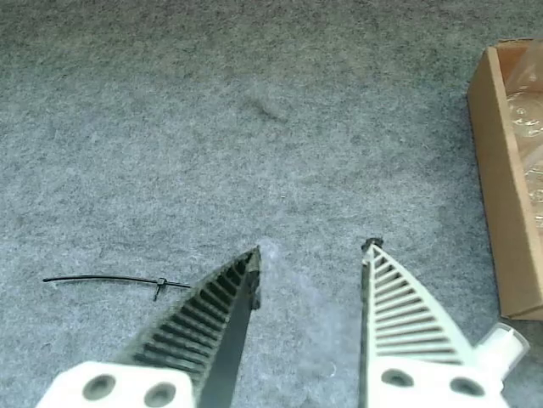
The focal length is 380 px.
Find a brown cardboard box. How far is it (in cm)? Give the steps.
Pixel: (507, 187)
Opposite edges: (496, 45), (515, 318)
Size in pixels = √((515 − 496)² + (318 − 45)²) = 274 px
True size ≈ 15.3 cm
Depth = focal length × true size / size in pixels = 380 × 15.3 / 274 = 21.2 cm
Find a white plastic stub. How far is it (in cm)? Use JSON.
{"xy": [507, 345], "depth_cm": 18.5}
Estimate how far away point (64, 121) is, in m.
0.289
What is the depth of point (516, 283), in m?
0.184
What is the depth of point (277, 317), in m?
0.215
